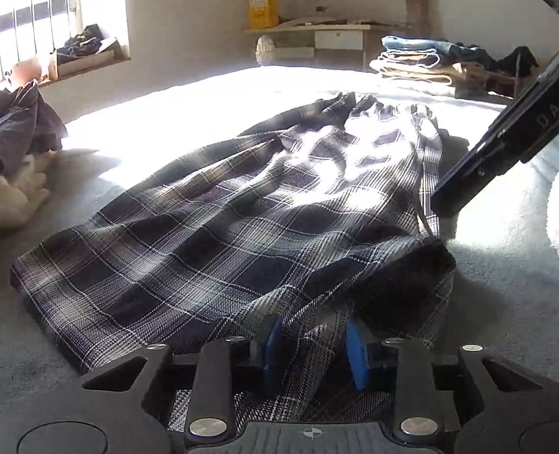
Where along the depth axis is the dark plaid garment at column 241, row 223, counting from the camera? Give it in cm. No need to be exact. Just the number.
27
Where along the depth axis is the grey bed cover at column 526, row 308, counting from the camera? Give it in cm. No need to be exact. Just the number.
19
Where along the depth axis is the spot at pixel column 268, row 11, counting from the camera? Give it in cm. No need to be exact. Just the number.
174
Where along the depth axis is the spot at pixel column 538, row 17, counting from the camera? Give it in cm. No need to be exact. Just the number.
117
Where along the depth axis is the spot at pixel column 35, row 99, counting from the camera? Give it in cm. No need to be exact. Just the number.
46
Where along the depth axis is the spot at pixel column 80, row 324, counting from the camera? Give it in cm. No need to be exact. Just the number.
19
